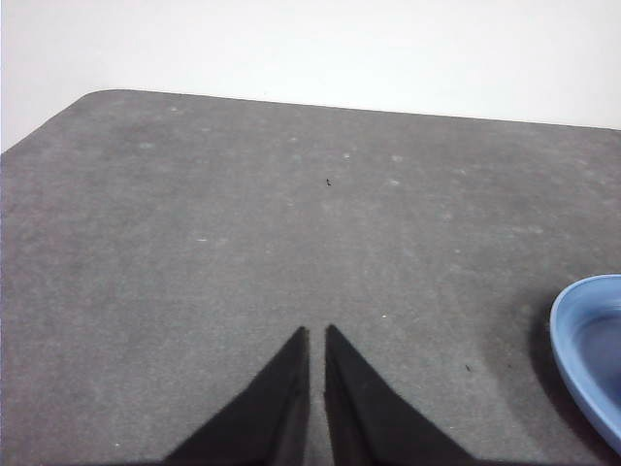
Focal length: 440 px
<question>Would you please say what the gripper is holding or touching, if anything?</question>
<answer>The gripper doesn't appear to be holding or touching any object.</answer>
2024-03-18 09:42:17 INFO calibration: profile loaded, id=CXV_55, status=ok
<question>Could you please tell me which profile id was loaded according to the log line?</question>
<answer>CXV_55</answer>
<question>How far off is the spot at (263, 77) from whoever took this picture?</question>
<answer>691 mm</answer>
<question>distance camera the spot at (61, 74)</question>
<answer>675 mm</answer>
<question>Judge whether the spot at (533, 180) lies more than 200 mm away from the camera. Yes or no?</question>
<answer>yes</answer>
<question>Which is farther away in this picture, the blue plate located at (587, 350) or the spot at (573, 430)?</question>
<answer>the blue plate located at (587, 350)</answer>
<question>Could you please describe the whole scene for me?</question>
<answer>A mostly bare, dark grey surface with small light specks stretches out towards a plain white background. Part of a blue, rounded dish is visible at the right edge, and two dark gripper fingers reach in from the bottom.</answer>
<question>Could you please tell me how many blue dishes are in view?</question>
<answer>Just one.</answer>
